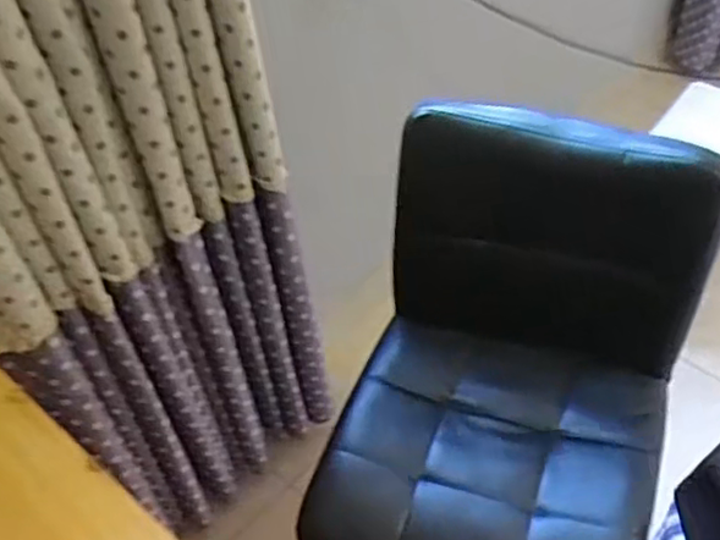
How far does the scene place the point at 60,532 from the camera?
28.10 inches

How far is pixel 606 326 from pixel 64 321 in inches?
29.56

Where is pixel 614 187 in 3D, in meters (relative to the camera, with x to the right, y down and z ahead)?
(0.339, -0.108, 1.019)

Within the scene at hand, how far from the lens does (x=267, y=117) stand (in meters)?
1.092

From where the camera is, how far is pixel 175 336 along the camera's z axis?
4.010ft

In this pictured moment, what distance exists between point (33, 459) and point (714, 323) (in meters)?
1.611

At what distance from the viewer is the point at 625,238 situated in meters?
1.036

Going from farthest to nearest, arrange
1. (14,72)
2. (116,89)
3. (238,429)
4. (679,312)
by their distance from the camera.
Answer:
(238,429) > (679,312) > (116,89) > (14,72)

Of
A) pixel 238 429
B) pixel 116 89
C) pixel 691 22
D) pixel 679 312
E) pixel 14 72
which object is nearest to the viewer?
pixel 14 72

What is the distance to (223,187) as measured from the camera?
114.5 cm

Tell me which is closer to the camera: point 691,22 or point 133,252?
point 133,252

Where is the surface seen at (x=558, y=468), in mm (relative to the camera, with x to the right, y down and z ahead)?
(270, 271, 1015)

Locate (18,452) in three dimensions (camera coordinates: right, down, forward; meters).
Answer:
(-0.335, 0.182, 0.776)

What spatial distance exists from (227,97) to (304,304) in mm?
435

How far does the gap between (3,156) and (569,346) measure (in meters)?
0.779

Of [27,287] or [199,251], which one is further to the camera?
[199,251]

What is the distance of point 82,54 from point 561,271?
0.664 m

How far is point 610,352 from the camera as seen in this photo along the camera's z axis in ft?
3.651

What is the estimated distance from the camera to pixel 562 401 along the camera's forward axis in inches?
43.38

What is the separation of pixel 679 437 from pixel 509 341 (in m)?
0.794

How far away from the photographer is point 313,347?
57.63 inches

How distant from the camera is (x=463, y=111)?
1052 millimetres

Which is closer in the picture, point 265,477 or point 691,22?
point 265,477
